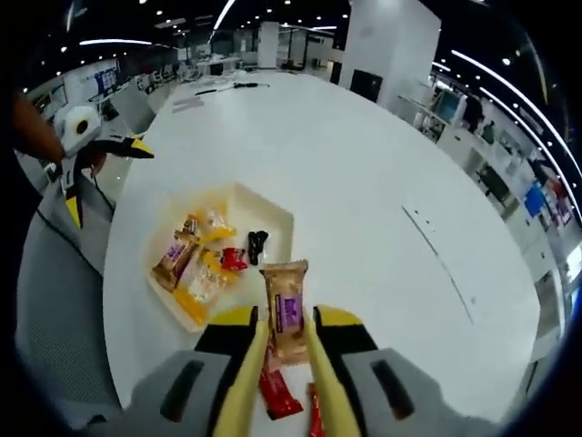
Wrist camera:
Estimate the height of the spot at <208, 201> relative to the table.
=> 0.7 in.
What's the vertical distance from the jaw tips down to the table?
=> 3.9 in.
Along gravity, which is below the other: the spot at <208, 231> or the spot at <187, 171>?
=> The spot at <187, 171>.
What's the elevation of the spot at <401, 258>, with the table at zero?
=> 0.0 in.
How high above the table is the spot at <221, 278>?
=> 0.6 in.
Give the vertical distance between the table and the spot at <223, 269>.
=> 0.7 in.
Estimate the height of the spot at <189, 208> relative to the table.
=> 0.7 in.
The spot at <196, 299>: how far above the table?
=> 0.6 in.
